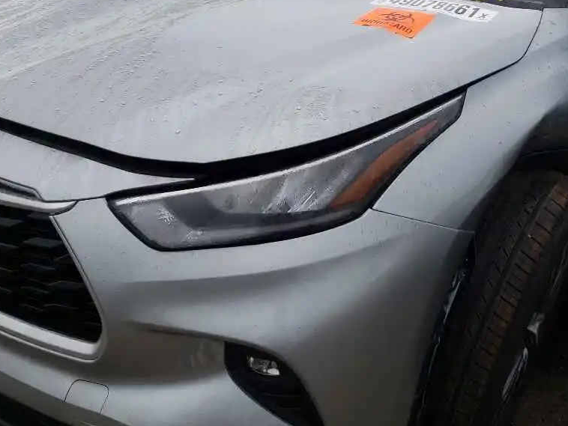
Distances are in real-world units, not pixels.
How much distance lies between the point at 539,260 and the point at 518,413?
75 cm

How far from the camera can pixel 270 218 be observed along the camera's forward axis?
1.67 metres

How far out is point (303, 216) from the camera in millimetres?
1673

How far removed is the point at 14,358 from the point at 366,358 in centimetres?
69

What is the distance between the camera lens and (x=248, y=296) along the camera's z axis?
5.33 feet

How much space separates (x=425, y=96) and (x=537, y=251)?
0.46 meters

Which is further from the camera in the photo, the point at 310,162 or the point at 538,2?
the point at 538,2

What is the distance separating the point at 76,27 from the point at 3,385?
35.0 inches

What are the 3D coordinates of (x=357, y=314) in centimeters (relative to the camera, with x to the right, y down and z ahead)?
(14, 19, 167)

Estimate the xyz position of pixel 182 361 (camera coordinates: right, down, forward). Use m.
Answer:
(-0.18, 0.26, 1.66)

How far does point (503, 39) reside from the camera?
2000 mm

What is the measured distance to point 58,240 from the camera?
1717 mm

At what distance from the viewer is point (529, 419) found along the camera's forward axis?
2569 mm

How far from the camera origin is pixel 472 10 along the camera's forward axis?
2125 mm

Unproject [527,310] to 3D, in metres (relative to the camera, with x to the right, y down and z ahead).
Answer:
(0.54, 0.22, 2.00)

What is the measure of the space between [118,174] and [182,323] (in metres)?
0.31

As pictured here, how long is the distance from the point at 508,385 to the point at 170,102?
40.6 inches

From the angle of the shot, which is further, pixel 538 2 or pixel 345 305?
pixel 538 2

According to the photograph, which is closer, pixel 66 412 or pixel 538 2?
pixel 66 412

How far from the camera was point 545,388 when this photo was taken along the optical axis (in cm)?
270

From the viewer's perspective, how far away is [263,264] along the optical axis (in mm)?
1626
